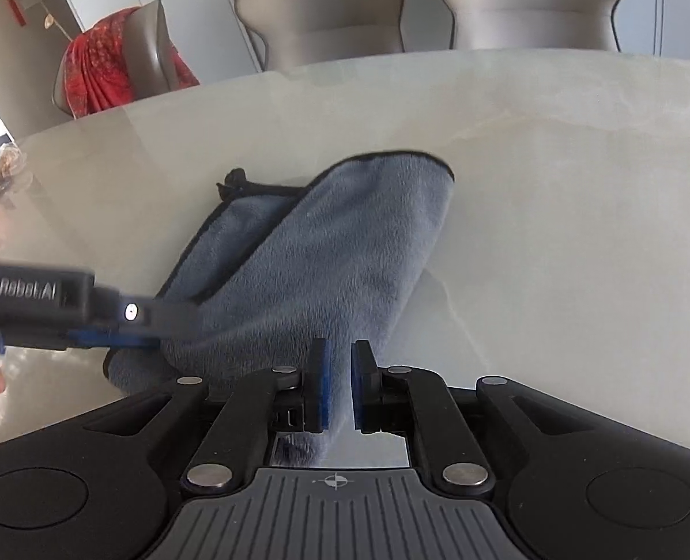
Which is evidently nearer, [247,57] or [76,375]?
[76,375]

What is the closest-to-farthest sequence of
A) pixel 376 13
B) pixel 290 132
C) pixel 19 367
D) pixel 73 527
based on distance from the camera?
1. pixel 73 527
2. pixel 19 367
3. pixel 290 132
4. pixel 376 13

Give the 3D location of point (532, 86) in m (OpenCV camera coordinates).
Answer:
(0.175, -0.177, 0.346)

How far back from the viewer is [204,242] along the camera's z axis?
28.7 centimetres

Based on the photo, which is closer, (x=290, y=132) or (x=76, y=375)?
(x=76, y=375)

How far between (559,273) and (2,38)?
3311mm

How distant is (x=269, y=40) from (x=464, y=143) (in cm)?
88.1

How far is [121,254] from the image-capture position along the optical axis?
346 mm

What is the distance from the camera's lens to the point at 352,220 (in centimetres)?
24.3

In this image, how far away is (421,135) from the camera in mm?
336

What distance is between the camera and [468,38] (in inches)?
32.65

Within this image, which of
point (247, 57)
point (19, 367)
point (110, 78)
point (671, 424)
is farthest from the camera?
point (247, 57)

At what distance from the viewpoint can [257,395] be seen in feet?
0.295

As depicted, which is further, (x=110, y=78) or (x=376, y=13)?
(x=110, y=78)

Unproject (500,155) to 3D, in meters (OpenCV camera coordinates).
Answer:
(0.116, -0.091, 0.297)

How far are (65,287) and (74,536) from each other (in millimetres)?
136

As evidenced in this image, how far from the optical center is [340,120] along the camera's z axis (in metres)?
0.384

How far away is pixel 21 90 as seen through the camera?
83.00 inches

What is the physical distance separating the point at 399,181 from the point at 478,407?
0.590 feet

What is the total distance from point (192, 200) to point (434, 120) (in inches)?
8.83

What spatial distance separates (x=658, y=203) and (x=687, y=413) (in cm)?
14.4

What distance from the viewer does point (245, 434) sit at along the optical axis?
7.2cm

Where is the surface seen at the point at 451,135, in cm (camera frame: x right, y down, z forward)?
(8.6, -11.5, 32.6)
